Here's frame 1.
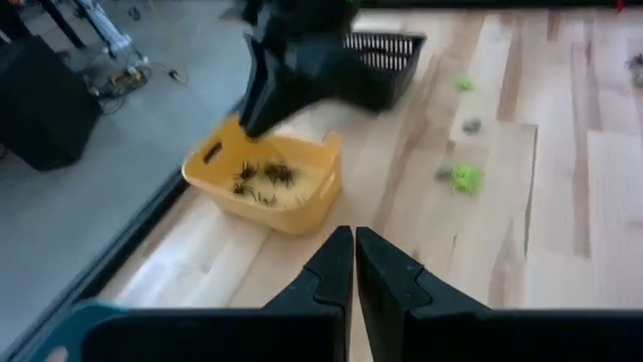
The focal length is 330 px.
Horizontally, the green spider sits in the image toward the right.
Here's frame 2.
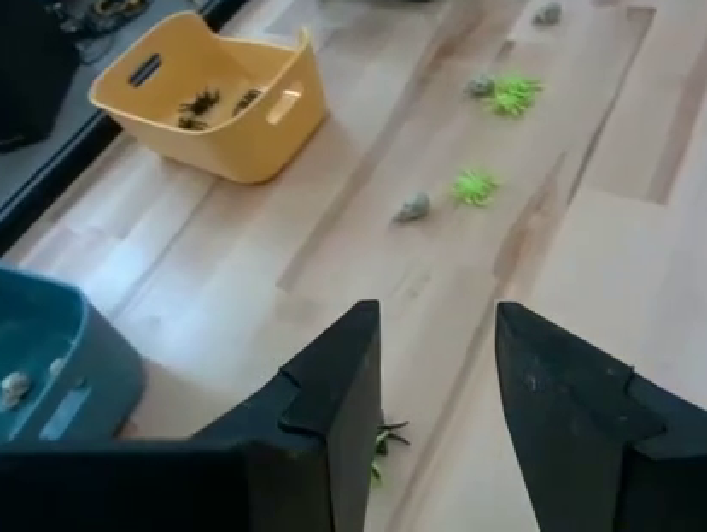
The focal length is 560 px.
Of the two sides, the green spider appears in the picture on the right.
